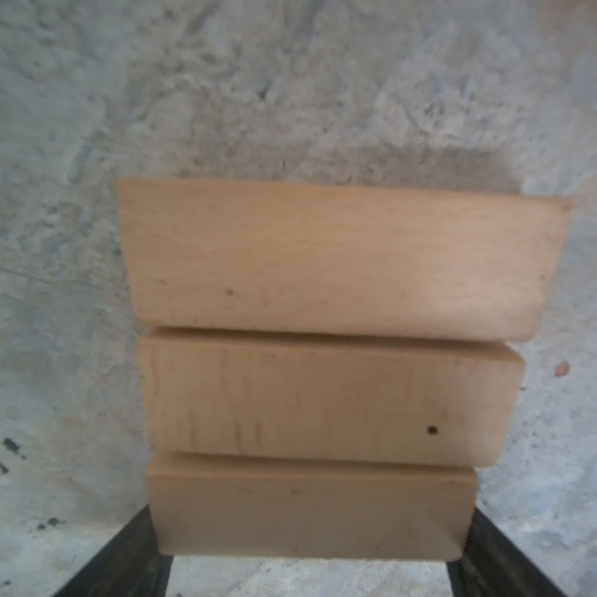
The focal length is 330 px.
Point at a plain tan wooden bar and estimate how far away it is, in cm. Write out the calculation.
Position in the image: (226, 504)
Opposite edges: (149, 503), (471, 513)
Apparent size = √((471 − 149)² + (513 − 503)²) = 322 px
Physical size ≈ 7.3 cm
Depth = focal length × physical size ÷ apparent size = 330 × 7.3 ÷ 322 = 7.5 cm
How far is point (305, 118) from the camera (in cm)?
6.3
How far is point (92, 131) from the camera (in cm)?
6.4
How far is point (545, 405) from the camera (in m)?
0.08
